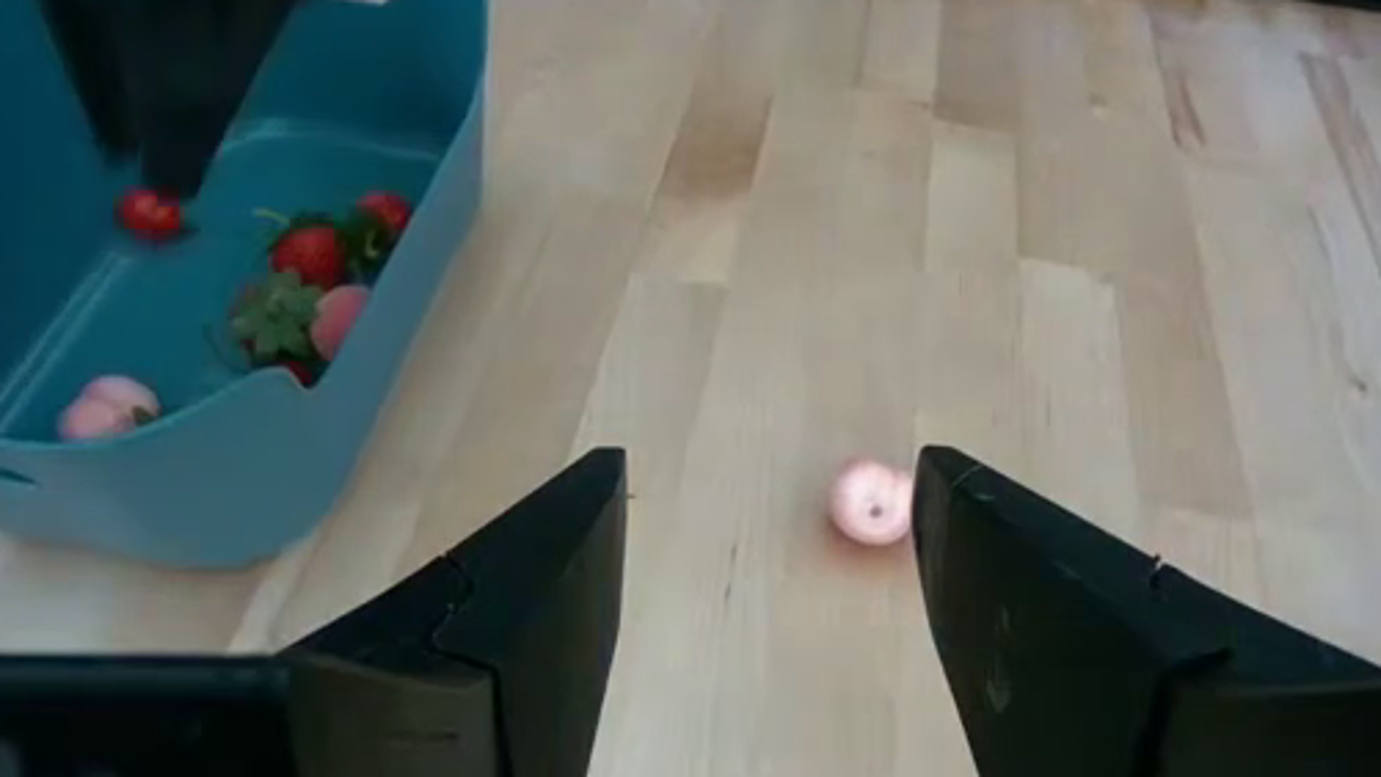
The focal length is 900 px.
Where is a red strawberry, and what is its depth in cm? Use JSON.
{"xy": [310, 254], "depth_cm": 38.7}
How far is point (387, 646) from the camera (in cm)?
6.2
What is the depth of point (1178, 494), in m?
0.372
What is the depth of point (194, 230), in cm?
42.9
